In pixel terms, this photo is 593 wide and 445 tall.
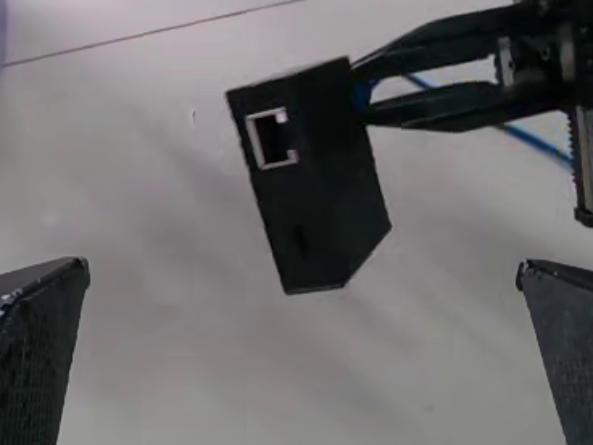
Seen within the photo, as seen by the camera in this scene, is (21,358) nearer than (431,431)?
Yes

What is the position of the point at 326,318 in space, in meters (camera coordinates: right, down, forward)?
(0.011, 0.036, 0.237)

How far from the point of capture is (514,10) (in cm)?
20.6

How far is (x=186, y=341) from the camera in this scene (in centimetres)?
20.5

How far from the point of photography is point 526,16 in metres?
0.20

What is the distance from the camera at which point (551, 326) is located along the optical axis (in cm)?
9.5

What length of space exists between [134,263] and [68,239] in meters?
0.03

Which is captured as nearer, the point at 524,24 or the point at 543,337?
the point at 543,337

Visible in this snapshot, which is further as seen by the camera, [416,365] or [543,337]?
[416,365]

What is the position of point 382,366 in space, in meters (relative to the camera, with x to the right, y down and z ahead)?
(0.031, 0.052, 0.232)

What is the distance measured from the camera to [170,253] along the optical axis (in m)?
0.23

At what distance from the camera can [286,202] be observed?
190 mm

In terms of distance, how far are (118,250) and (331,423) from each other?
3.68 inches

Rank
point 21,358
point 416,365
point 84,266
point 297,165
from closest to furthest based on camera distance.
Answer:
point 21,358, point 84,266, point 297,165, point 416,365

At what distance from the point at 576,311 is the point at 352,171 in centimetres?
11.5

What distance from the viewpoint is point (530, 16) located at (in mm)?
204

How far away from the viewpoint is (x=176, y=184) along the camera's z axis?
0.26m

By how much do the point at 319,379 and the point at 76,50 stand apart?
0.638 feet

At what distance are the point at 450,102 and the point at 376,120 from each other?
0.03 metres

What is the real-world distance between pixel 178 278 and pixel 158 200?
0.131 feet

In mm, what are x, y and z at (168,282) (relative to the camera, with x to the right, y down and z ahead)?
(-45, 21, 218)

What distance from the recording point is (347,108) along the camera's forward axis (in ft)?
0.65

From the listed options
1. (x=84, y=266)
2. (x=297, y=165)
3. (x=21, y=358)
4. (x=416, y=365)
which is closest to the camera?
(x=21, y=358)
